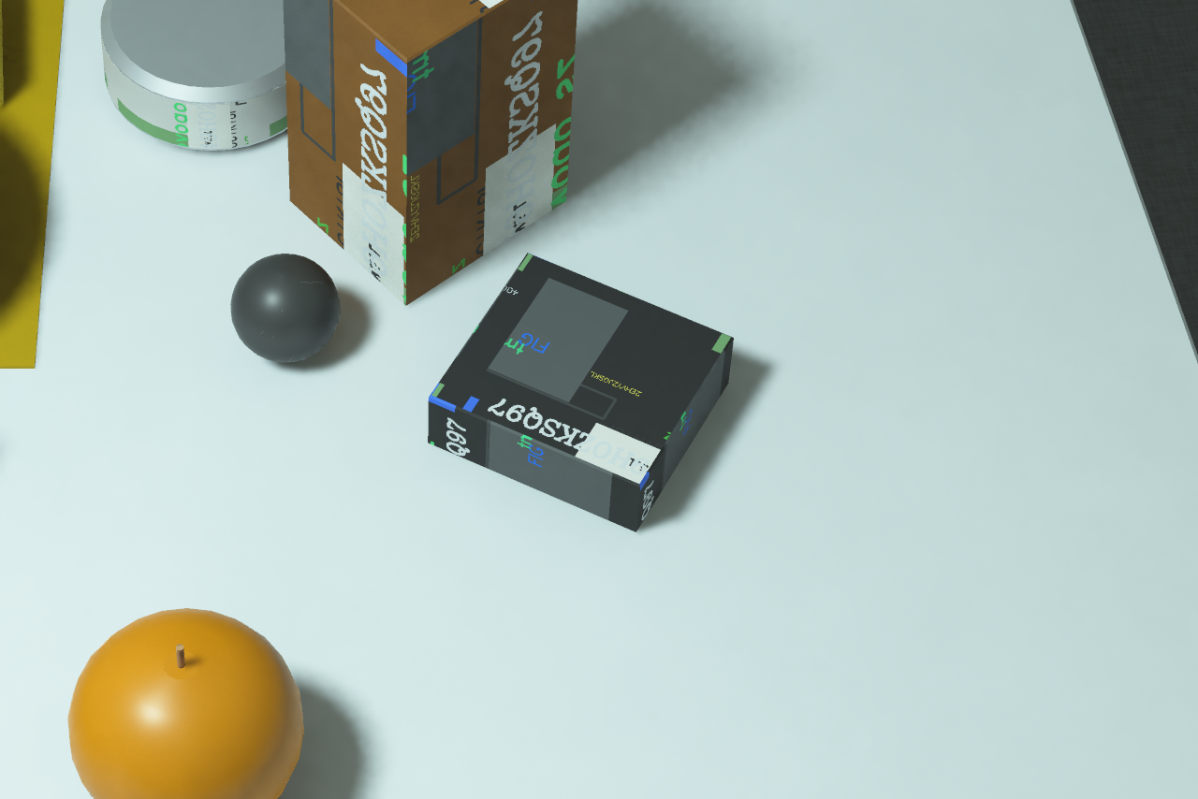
extra depth of the can seen at 197,69 over the spot at 237,683:
0.7 ft
point-to-point distance the can seen at 197,69–the box seen at 580,391:
0.7 ft
the box seen at 580,391 depth estimate:
4.2 ft
lens-to-ball seen at 284,308 distance:
4.2 ft
